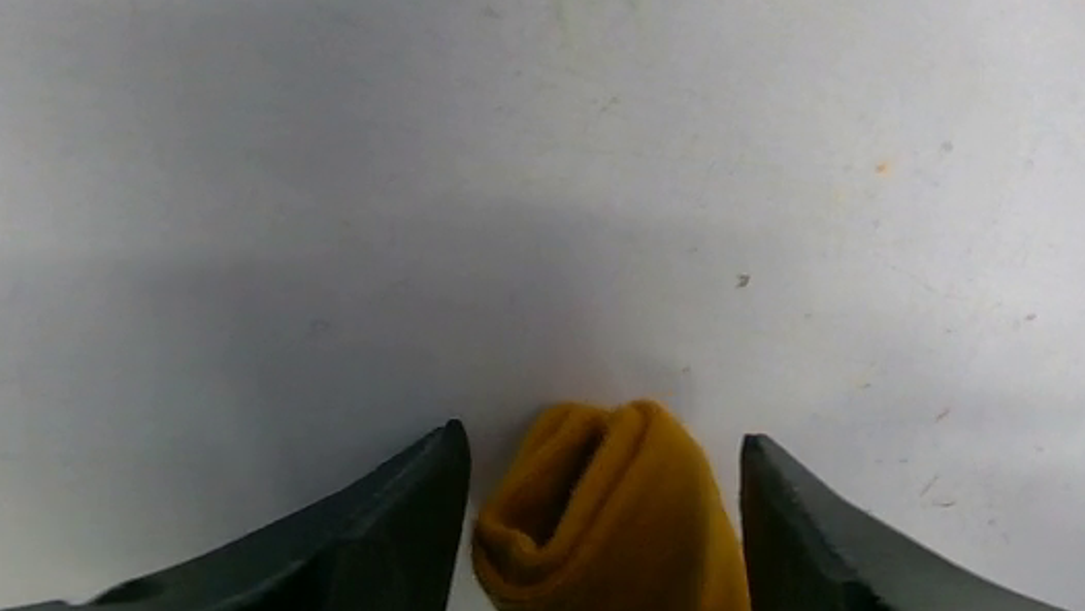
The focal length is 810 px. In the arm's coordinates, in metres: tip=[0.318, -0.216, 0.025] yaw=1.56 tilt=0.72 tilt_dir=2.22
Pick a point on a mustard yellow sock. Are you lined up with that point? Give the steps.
Mustard yellow sock: pixel (609, 562)
Where the gripper would land if it went straight down: (600, 448)
Gap right in the image ≈ -0.010 m
Gap up in the image ≈ -0.008 m
Image right, in the arm's axes = (cos(yaw), sin(yaw)) = (cos(1.56), sin(1.56)) = (0.011, 1.000)
Image up, in the arm's axes = (-sin(yaw), cos(yaw)) = (-1.000, 0.011)
Move = gap right × image right + gap up × image up = -0.010 × (0.011, 1.000) + (-0.008) × (-1.000, 0.011) = (0.008, -0.010) m
Target = tip + move = (0.318, -0.216) + (0.008, -0.010) = (0.326, -0.226) m
Length of the move = √(0.008² + (-0.010)²) = 0.013 m
Lined up (within 0.02 m)? 0.013 < 0.02, so yes
